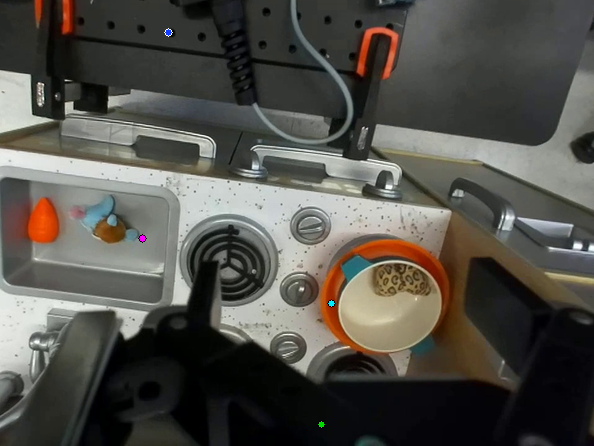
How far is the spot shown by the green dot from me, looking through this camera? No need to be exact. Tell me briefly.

It's about 7 cm away.

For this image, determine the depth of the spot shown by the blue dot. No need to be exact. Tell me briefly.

The spot shown by the blue dot sits about 37 cm away.

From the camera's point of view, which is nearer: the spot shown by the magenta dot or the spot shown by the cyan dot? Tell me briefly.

Closer: the spot shown by the cyan dot

